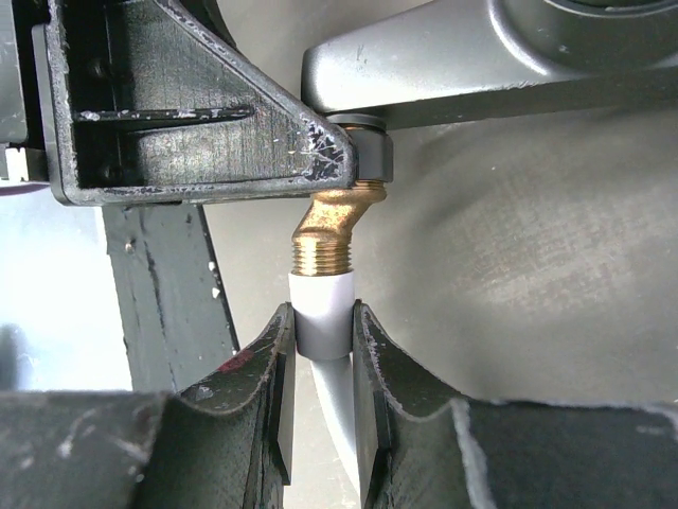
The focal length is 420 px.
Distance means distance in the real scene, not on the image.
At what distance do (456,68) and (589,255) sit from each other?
0.248 ft

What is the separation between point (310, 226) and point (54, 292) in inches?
14.84

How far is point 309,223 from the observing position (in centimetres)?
13.3

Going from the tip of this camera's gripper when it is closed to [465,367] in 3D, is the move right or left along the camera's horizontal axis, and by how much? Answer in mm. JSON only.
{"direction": "right", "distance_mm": 52}

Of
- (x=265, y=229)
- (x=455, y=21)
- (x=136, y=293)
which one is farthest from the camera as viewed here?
(x=136, y=293)

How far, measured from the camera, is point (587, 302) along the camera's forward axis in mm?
136

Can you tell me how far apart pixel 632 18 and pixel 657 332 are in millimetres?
88

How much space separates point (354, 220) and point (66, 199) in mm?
84

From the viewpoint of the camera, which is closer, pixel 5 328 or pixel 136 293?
pixel 136 293

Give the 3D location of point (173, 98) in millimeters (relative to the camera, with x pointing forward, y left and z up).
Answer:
(121, 49, 47)

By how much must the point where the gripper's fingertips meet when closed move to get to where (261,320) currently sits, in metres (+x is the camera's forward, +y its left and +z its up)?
(0.081, 0.039, -0.015)

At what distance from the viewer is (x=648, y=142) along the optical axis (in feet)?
0.42

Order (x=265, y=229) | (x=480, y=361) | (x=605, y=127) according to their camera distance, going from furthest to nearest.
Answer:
1. (x=265, y=229)
2. (x=480, y=361)
3. (x=605, y=127)

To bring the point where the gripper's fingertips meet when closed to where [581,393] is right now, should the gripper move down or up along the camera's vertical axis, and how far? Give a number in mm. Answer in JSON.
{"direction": "down", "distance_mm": 25}

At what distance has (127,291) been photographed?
309 mm

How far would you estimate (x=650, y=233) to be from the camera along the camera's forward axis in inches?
4.95

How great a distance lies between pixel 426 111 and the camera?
0.12 metres

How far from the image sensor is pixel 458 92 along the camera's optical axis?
112 millimetres

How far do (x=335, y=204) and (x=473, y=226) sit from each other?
61mm

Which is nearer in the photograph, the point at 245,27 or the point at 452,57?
the point at 452,57

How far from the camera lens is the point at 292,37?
0.22 meters

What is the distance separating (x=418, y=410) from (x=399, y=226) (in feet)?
0.40

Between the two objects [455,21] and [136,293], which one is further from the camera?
[136,293]

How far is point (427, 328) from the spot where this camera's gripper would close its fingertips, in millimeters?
46

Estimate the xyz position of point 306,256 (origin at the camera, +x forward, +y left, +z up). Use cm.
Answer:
(13.2, 1.0, 0.1)

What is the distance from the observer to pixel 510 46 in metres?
0.11

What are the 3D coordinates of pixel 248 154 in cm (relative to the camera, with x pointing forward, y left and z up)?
(12.0, 2.6, 3.0)
